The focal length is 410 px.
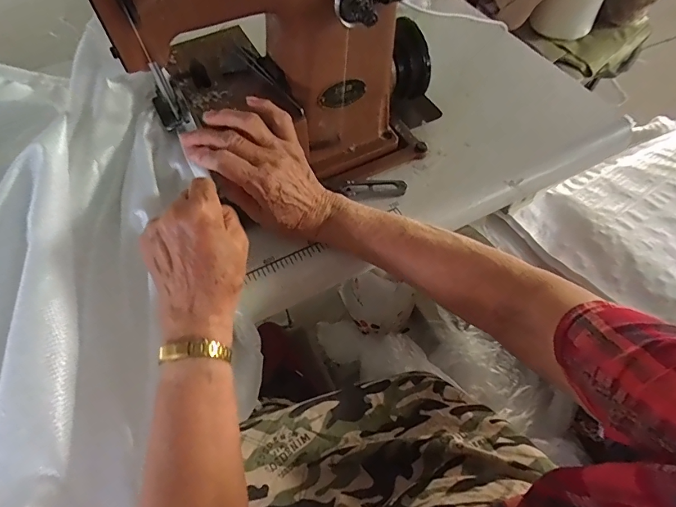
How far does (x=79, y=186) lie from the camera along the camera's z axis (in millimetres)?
355

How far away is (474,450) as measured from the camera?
487 mm

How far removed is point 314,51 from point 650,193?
66.8 centimetres

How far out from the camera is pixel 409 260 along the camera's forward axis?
15.11 inches

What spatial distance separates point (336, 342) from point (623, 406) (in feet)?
2.69

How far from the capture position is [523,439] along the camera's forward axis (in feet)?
1.70

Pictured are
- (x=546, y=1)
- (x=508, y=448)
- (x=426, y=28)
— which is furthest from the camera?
(x=546, y=1)

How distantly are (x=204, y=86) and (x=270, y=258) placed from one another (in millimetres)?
193

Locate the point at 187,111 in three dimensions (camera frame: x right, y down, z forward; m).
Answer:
(-0.148, -0.140, 0.398)

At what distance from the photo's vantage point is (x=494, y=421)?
0.56 meters

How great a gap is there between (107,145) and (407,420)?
528mm

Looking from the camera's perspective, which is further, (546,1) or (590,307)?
(546,1)

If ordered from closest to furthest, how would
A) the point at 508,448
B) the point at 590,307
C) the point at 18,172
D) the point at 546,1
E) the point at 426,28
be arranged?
the point at 590,307
the point at 18,172
the point at 508,448
the point at 426,28
the point at 546,1

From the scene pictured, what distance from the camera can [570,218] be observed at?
0.69 metres

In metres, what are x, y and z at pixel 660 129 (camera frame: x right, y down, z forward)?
(1.090, -0.419, 1.370)

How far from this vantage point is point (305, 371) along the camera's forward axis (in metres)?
0.94

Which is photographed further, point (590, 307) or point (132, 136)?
point (132, 136)

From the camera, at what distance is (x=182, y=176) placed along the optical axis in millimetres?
366

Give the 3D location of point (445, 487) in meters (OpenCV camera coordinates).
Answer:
(0.117, 0.256, 0.443)

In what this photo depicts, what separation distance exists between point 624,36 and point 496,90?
2.737 feet

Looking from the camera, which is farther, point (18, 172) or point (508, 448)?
point (508, 448)

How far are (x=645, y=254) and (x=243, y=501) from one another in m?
0.67

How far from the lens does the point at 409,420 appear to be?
60.8cm
